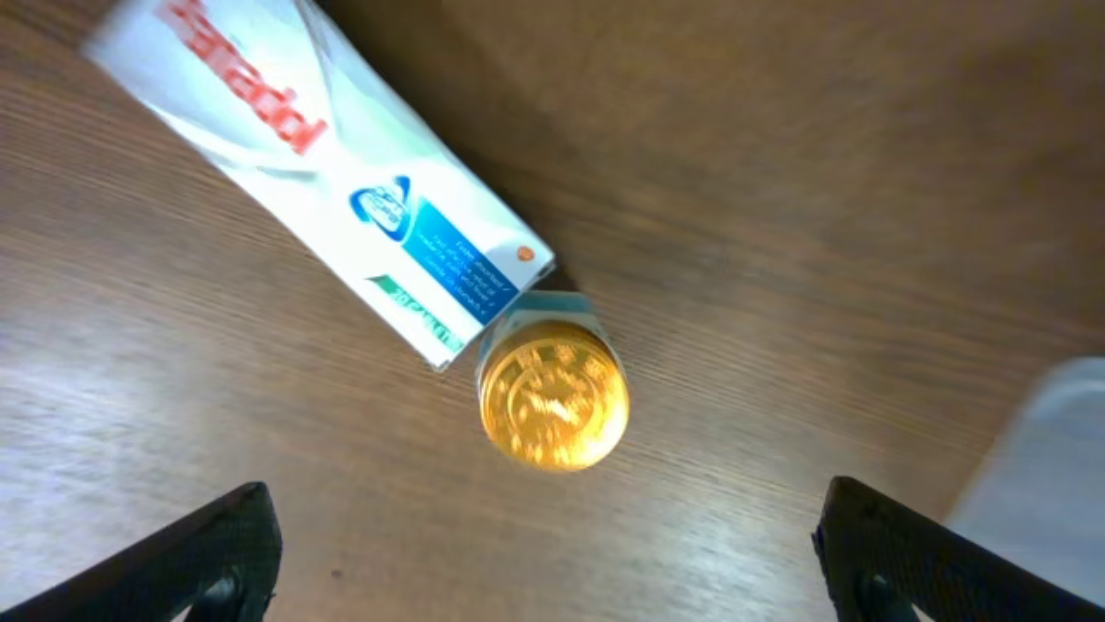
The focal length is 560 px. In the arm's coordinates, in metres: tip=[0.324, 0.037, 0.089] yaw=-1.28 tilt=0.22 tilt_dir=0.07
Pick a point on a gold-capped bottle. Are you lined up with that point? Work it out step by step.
Gold-capped bottle: at (549, 377)
Going straight down, the gripper lands at: (542, 397)
Gap right in the picture ≈ 0.002 m
Gap up in the picture ≈ 0.006 m
Picture right, in the arm's axes = (cos(yaw), sin(yaw)) = (cos(-1.28), sin(-1.28)) = (0.287, -0.958)
Picture up, in the arm's axes = (-sin(yaw), cos(yaw)) = (0.958, 0.287)
Move = gap right * picture right + gap up * picture up = 0.002 * (0.287, -0.958) + 0.006 * (0.958, 0.287) = (0.006, 0.000) m
Target = tip + move = (0.324, 0.037) + (0.006, 0.000) = (0.330, 0.037) m
Length of the move = sqrt(0.006^2 + 0.000^2) = 0.006 m
Lined up (within 0.02 m)? 0.006 < 0.02, so yes
